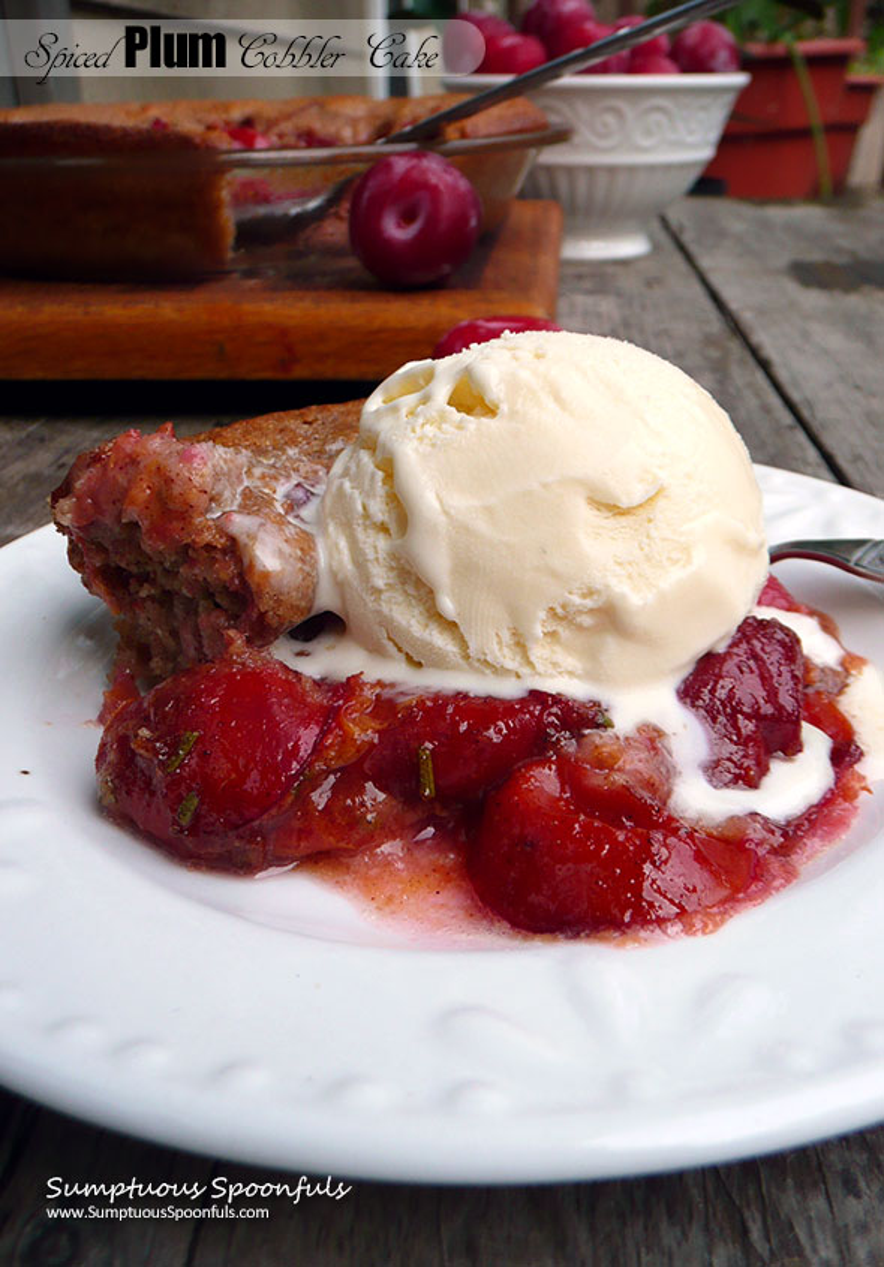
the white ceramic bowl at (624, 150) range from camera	34.2 inches.
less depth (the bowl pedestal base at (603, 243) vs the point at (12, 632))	The point at (12, 632).
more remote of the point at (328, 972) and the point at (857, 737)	The point at (857, 737).
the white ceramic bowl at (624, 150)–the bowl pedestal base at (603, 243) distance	2.8 inches.
